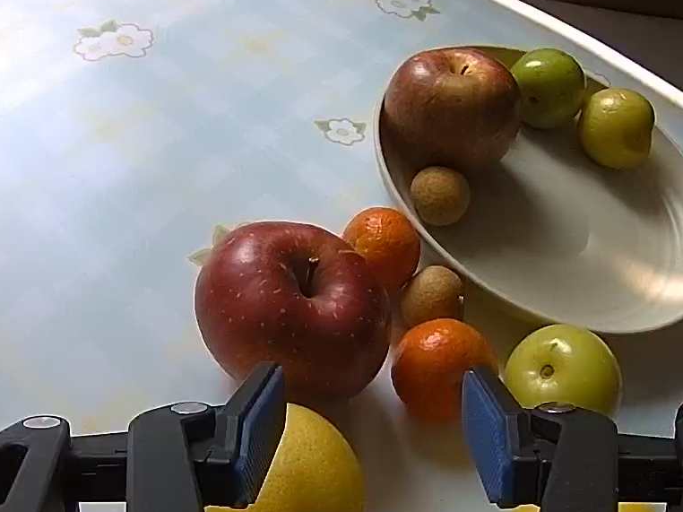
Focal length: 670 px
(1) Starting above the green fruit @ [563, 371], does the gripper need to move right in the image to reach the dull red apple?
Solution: no
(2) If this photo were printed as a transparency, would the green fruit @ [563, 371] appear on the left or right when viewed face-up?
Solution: right
